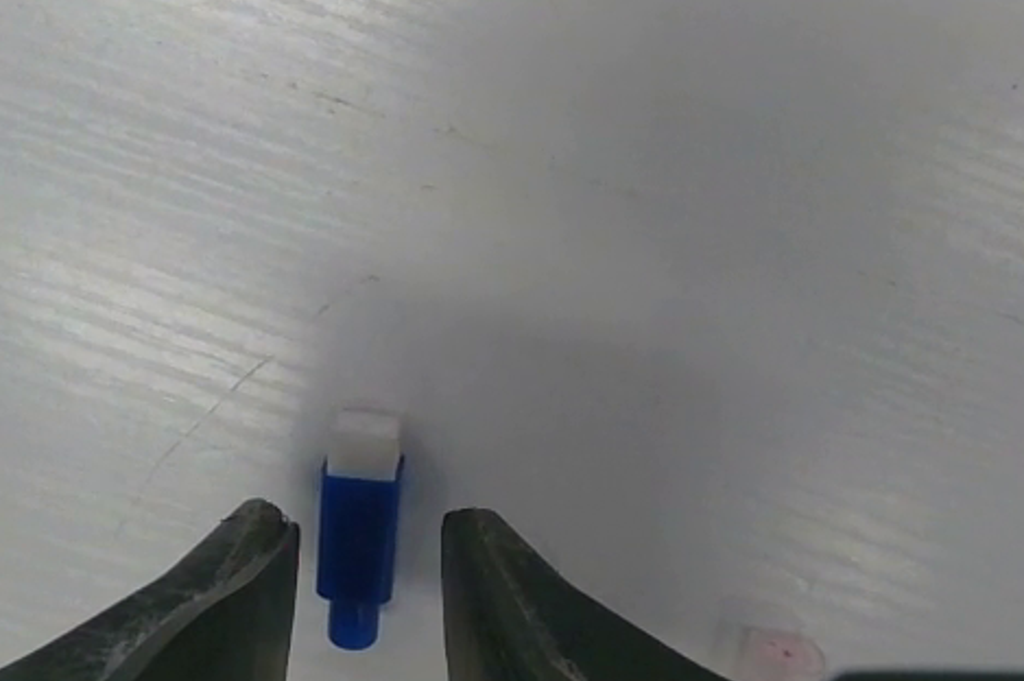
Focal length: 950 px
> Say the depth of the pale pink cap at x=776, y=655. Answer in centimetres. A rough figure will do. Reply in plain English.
The distance between the lens and the pale pink cap at x=776, y=655 is 16 centimetres.
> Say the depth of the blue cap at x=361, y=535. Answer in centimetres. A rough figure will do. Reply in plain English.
The distance between the lens and the blue cap at x=361, y=535 is 15 centimetres.
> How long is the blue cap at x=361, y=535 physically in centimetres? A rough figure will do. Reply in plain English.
The real-world length of the blue cap at x=361, y=535 comes to approximately 4 centimetres.
